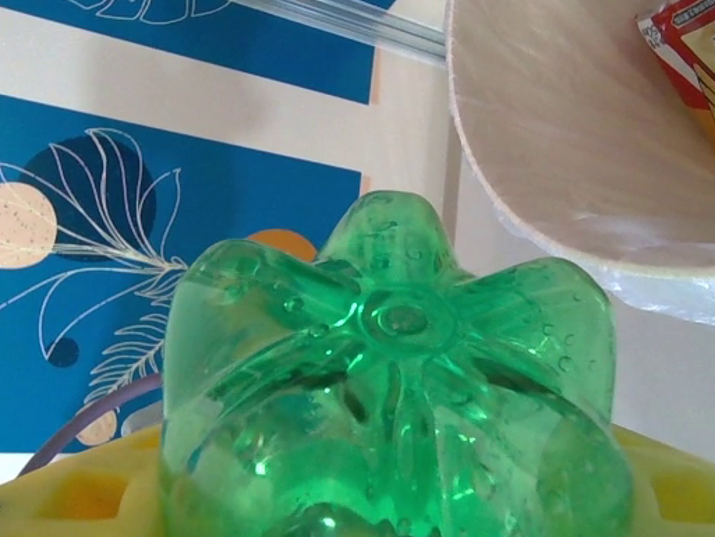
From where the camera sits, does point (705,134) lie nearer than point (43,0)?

yes

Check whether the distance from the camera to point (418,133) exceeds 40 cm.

yes

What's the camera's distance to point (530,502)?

6.1 cm

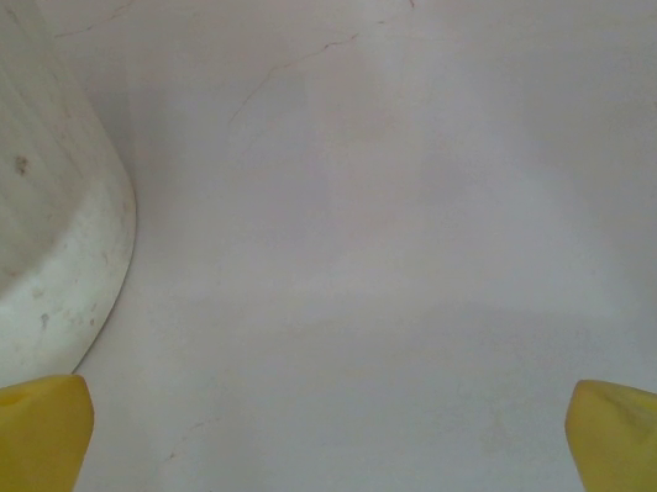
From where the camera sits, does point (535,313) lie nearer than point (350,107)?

yes

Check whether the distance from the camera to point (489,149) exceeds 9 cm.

yes

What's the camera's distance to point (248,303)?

18.6 cm

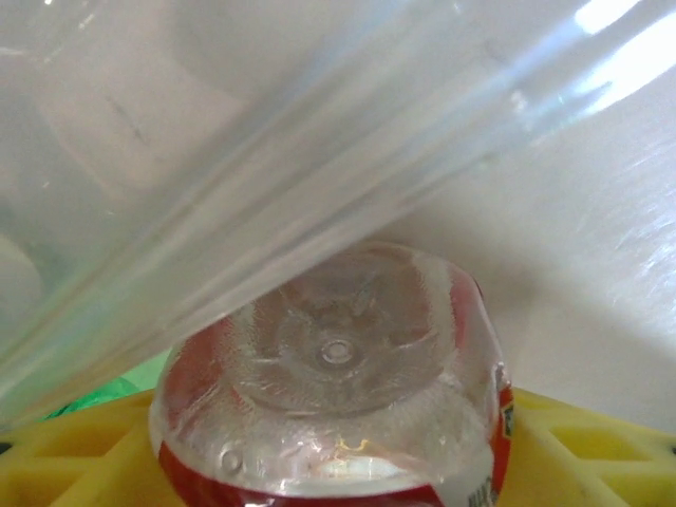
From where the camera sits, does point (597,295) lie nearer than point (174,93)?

no

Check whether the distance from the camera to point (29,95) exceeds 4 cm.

yes

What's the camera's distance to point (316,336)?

7.0 cm

